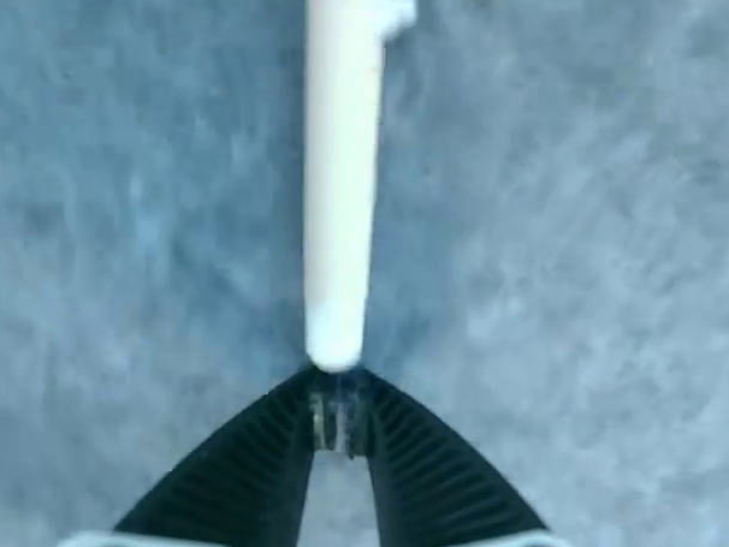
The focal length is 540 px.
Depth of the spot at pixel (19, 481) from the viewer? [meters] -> 0.137 meters
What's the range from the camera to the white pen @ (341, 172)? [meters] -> 0.092 meters
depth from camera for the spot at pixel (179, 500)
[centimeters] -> 8.5 centimeters
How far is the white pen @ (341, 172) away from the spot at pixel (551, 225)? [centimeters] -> 4.3 centimeters
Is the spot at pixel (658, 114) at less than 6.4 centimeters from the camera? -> No
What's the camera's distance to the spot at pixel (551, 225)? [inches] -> 4.1 inches
